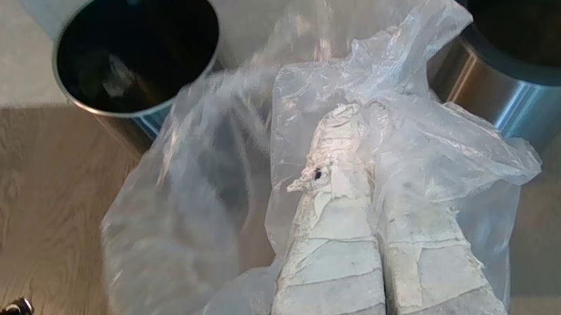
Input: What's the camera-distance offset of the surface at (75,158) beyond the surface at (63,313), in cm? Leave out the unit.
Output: 11
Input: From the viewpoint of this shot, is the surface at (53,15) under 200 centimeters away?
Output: Yes.
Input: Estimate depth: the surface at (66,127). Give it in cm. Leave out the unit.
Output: 84
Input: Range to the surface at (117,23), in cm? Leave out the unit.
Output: 59
